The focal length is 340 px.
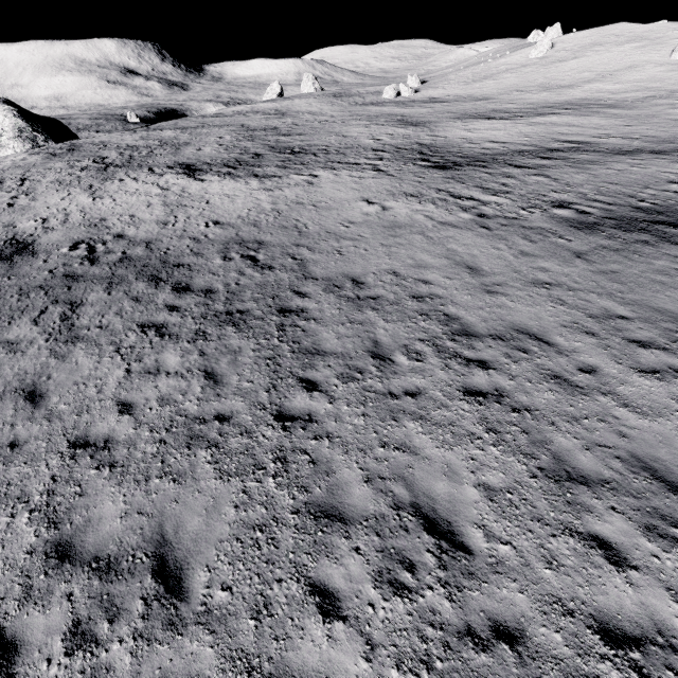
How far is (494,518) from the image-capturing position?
17.6 ft

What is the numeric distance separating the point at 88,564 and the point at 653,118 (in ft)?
170

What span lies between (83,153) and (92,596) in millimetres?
44877

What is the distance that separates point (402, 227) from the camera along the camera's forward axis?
15.4m

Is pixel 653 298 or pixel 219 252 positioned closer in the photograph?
pixel 653 298

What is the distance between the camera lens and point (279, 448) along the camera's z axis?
21.4 feet

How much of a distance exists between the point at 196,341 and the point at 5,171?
3525 cm

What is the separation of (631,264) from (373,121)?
43.2 m

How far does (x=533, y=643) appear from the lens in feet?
13.7

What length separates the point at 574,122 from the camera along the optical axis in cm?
3506

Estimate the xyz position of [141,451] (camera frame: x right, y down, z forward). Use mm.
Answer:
(-3861, 2205, 6625)

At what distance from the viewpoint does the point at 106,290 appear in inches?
468

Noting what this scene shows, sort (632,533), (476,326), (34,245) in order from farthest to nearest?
(34,245), (476,326), (632,533)

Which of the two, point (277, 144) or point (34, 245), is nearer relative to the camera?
point (34, 245)

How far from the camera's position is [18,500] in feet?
19.5

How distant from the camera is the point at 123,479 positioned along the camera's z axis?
6180mm

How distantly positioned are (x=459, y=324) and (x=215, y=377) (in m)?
6.56

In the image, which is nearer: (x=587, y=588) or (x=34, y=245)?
(x=587, y=588)

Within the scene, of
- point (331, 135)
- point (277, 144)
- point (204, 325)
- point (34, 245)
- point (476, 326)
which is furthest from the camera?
point (331, 135)

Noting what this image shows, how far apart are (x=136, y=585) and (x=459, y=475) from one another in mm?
5261

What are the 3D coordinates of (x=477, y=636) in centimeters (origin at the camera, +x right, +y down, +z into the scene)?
(174, 374, 426)

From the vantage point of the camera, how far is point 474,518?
5.36 m

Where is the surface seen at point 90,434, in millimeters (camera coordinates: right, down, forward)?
(-5133, 1981, 7004)
